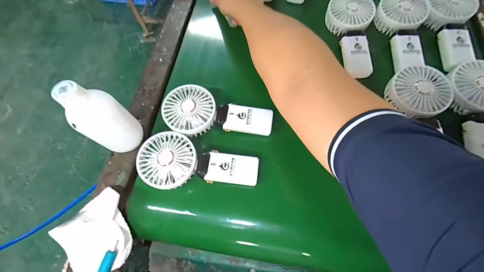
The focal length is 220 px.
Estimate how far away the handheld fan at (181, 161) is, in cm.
34.4
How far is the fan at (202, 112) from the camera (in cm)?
38.1
